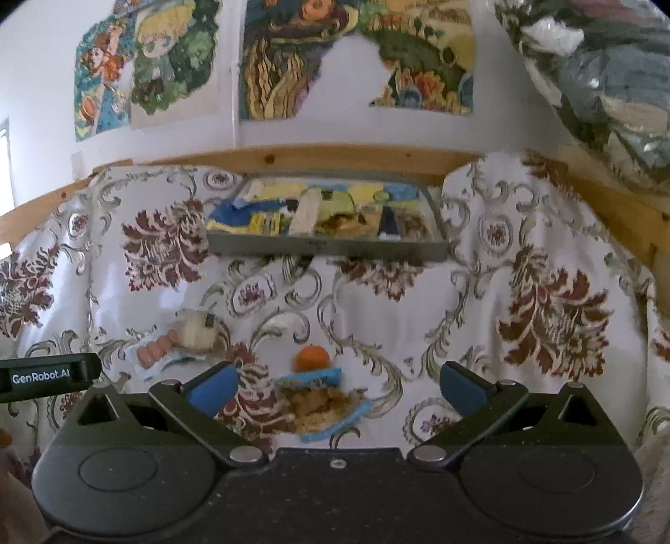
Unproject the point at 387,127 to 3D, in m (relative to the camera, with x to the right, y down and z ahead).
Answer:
(0.108, -0.357, 0.621)

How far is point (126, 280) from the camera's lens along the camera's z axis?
369 millimetres

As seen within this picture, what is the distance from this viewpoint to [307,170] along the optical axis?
2.003 ft

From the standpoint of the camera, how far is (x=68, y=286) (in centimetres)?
33.2

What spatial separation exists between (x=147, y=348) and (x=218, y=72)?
0.615 m

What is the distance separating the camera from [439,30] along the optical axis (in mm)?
492

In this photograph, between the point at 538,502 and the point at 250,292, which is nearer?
the point at 538,502

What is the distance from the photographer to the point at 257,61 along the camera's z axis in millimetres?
546

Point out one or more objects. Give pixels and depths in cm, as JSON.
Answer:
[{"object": "wooden rail", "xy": [319, 155], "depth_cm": 59.6}, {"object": "orange fruit", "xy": [313, 359], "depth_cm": 32.4}, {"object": "wrapped pale bun", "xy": [195, 330], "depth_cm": 32.5}, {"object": "blue snack packet", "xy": [325, 402], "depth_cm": 28.3}]

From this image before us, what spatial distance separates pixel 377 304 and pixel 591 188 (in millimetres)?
511

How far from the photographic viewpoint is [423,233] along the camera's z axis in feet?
1.514

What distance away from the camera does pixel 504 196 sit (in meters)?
0.435

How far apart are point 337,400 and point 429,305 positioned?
6.68 inches

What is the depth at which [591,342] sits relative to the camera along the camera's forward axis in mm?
229

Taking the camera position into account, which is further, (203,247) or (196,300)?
(203,247)

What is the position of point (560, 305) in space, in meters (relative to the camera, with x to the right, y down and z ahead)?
(0.249, 0.018, 0.289)

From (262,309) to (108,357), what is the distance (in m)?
0.205

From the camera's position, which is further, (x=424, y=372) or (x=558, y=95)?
(x=558, y=95)
